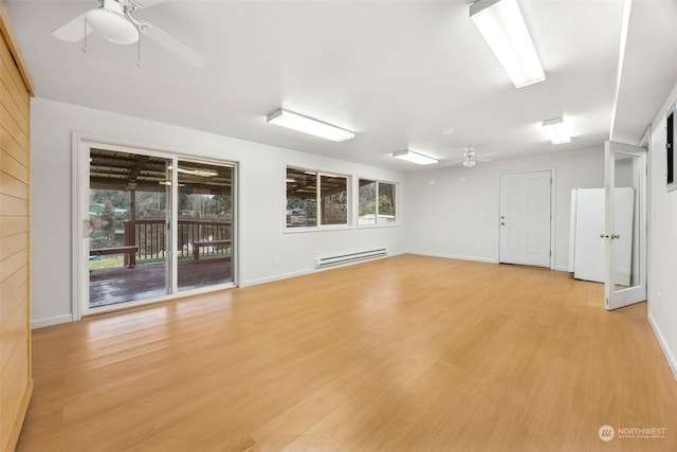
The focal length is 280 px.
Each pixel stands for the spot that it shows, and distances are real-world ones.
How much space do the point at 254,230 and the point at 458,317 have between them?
3.22 meters

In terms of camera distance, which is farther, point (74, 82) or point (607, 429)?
point (74, 82)

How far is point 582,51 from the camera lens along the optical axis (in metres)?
2.04

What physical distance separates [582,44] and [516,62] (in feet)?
1.29

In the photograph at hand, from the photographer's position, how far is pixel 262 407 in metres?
1.69

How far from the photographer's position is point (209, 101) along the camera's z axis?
2.95m

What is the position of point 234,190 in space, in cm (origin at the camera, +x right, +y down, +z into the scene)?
(-165, -57, 445)

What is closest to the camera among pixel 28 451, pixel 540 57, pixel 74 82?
pixel 28 451

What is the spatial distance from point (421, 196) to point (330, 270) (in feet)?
11.5

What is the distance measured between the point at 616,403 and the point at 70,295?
4.77 metres

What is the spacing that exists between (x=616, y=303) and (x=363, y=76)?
12.8 ft

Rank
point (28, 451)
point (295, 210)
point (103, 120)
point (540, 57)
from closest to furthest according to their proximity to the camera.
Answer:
point (28, 451)
point (540, 57)
point (103, 120)
point (295, 210)

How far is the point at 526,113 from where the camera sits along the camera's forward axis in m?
3.34

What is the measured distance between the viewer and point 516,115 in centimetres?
341

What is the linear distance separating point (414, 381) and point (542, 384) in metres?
0.84

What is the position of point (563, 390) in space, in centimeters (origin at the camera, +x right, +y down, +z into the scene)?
(145, 106, 182)

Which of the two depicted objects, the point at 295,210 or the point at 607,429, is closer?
the point at 607,429

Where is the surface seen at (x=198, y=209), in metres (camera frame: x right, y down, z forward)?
(-2.05, -0.25, 4.12)

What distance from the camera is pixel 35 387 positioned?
6.14 feet

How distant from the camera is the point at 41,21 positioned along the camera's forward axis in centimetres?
174

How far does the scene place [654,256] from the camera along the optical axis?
287 centimetres

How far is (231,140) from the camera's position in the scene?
169 inches

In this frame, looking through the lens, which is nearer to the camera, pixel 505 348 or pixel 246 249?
pixel 505 348
